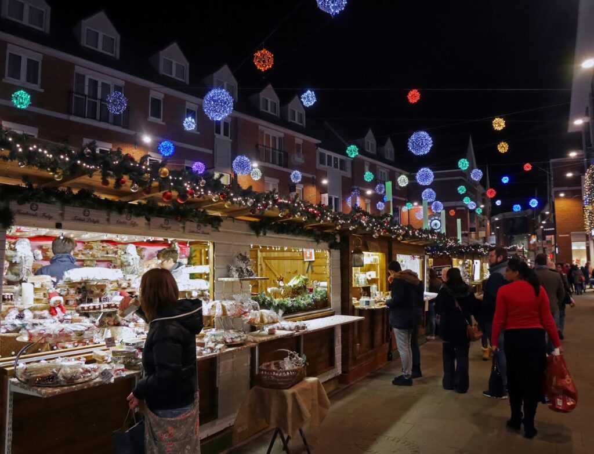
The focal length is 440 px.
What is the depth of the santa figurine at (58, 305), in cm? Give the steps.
Edges: (54, 290), (54, 316)
Real size ≈ 25.2 cm
Apparent size = 316 - 290 = 26 px
Distance from the camera = focal length * real size / apparent size = 440 * 25.2 / 26 = 426.5 cm
